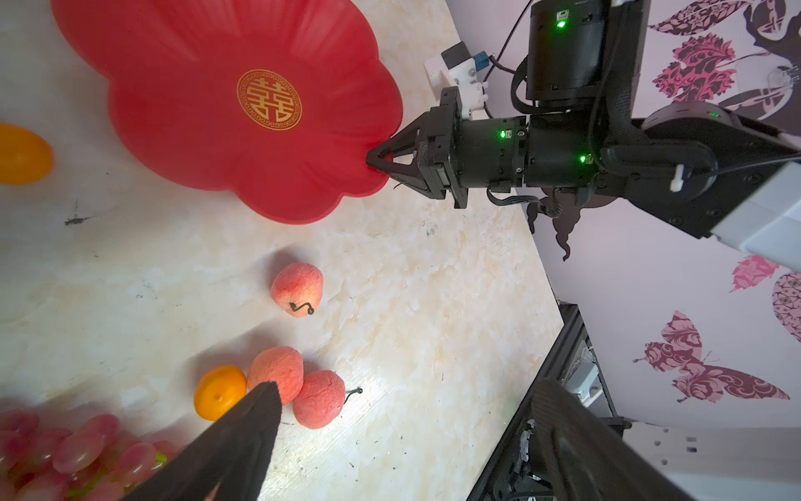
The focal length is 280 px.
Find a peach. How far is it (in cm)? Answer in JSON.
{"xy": [296, 291], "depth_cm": 22.9}
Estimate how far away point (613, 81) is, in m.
0.185
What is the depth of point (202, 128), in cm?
23.3
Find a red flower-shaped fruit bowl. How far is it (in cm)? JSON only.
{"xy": [254, 96], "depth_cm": 26.8}
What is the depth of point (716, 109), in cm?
17.2
